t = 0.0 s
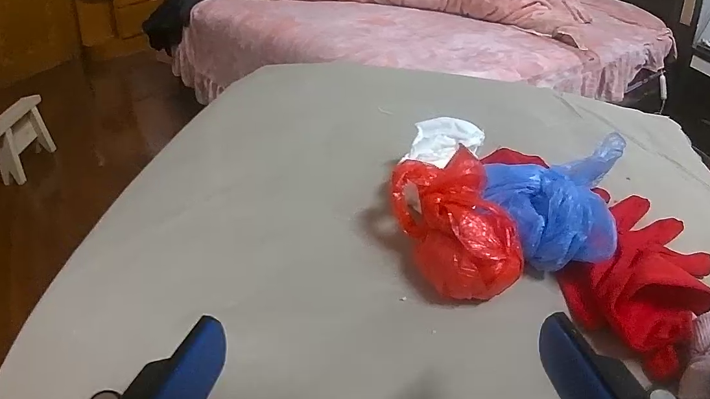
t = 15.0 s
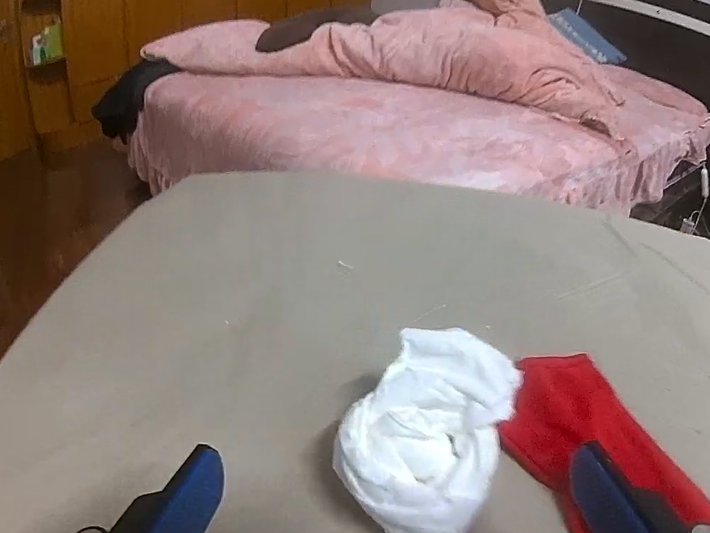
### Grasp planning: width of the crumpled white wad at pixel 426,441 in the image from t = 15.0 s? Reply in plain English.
That'd be about 5.1 cm.

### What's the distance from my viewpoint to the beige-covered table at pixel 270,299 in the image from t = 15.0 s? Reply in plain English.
23.7 cm from the camera.

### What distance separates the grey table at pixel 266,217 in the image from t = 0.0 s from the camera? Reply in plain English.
Roughly 25.6 cm.

